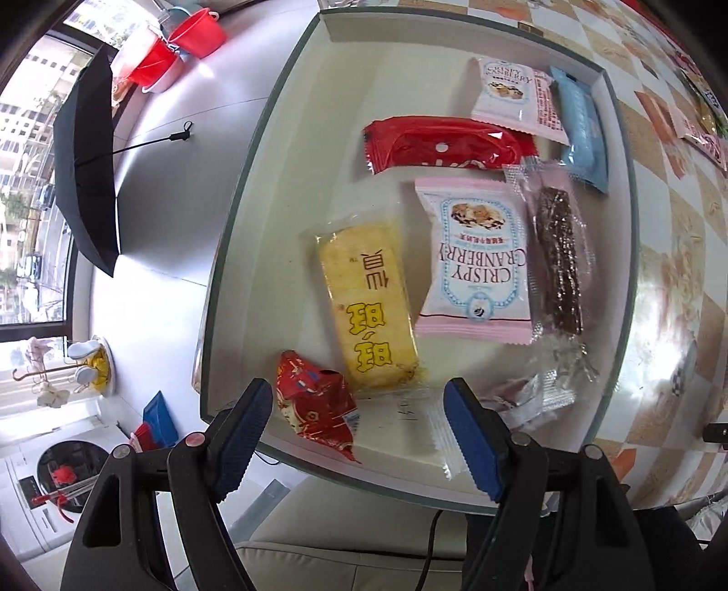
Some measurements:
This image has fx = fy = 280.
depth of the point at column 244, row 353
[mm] It's 160mm away.
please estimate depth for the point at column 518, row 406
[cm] Depth: 10.7cm.
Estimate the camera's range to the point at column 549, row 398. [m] I'd say 0.105m.
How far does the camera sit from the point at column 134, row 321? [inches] Around 38.4in.
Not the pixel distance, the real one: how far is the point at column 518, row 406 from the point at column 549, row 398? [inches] Close to 0.7in.
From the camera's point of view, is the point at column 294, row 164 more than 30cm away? No
